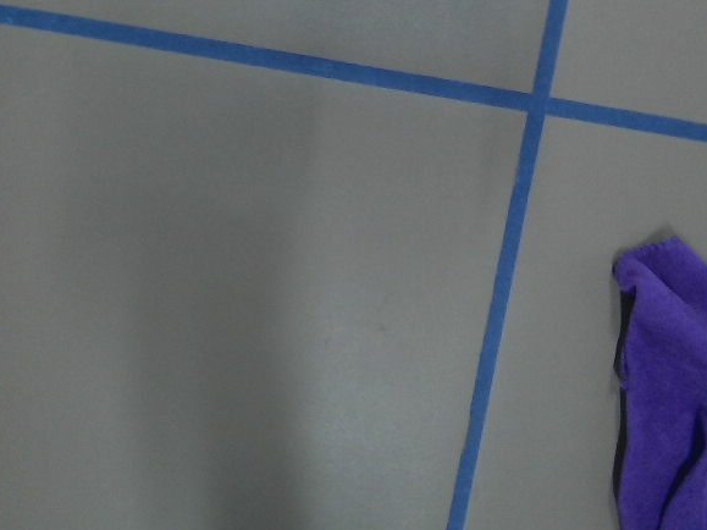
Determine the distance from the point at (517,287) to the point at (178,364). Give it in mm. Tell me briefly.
Close to 197 millimetres.

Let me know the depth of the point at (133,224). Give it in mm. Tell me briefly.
Roughly 313 millimetres from the viewpoint.

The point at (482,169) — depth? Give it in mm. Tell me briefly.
About 311 millimetres.

